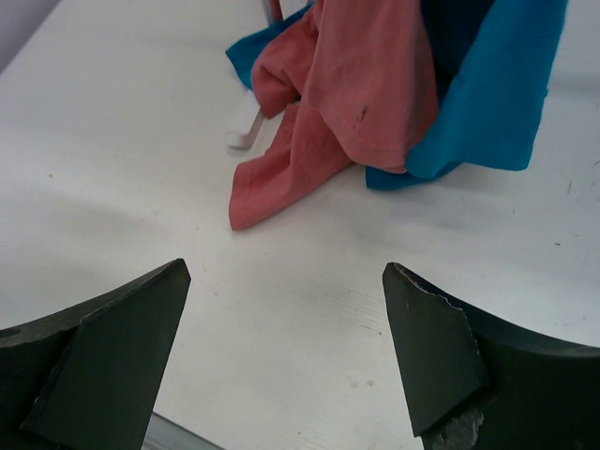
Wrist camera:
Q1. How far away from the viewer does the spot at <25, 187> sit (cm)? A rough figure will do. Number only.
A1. 54

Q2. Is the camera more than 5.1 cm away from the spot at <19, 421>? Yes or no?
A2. yes

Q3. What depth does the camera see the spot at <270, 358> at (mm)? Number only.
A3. 377

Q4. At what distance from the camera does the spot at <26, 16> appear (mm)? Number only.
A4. 704

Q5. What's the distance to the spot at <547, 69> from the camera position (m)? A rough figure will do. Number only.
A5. 0.21

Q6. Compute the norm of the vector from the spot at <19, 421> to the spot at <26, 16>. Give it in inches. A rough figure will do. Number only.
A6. 36

